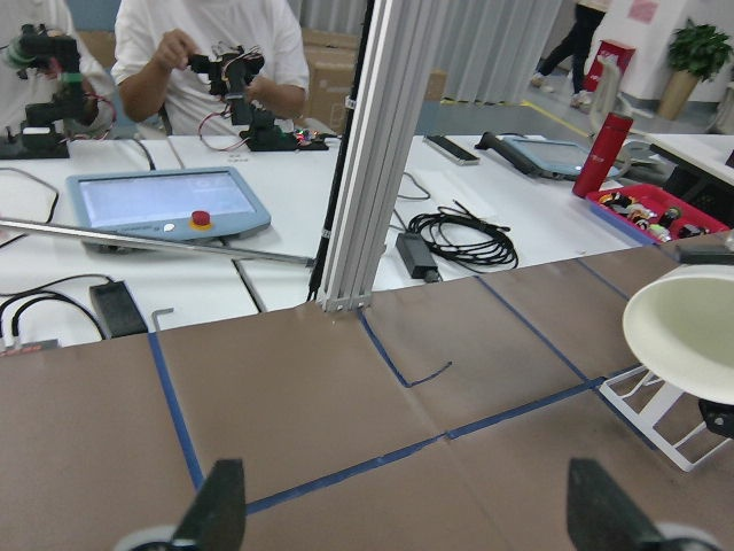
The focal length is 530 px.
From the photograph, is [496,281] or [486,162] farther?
[486,162]

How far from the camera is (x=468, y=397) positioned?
0.621m

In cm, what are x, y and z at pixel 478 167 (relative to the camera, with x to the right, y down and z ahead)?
(29.1, -29.5, 141.8)

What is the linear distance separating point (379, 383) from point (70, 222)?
22.15 inches

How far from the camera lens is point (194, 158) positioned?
1107 mm

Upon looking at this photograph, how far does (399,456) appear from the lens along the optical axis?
53.6cm

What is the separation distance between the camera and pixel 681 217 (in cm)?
136.4

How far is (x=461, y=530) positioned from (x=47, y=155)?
3.145 feet

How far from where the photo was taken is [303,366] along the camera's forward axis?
600 millimetres

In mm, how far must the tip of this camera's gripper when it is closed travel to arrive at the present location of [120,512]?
371

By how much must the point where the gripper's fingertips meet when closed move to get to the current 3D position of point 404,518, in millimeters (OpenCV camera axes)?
(19, 161, 323)

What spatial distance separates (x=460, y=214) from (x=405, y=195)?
0.426ft

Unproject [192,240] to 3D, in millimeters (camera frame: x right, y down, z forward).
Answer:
(-278, -58, 832)

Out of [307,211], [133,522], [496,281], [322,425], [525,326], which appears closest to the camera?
[133,522]

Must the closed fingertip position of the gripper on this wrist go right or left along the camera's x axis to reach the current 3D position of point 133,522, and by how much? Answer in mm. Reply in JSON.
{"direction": "left", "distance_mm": 203}

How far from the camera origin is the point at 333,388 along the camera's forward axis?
586 millimetres

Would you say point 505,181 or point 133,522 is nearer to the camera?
point 133,522

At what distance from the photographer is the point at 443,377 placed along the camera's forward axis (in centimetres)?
63.8

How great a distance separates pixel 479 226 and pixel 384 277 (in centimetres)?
30.8

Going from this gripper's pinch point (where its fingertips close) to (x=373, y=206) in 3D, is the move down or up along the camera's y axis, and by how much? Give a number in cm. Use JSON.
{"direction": "up", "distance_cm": 13.8}

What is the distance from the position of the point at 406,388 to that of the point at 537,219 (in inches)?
29.82

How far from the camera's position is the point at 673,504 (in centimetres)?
56.5

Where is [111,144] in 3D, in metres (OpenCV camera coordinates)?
(-0.523, -0.271, 1.077)

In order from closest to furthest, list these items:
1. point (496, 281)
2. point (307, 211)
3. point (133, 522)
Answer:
point (133, 522) → point (496, 281) → point (307, 211)

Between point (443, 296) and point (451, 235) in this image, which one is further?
point (451, 235)

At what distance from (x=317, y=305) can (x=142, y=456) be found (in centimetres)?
27.9

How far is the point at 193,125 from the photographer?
1340mm
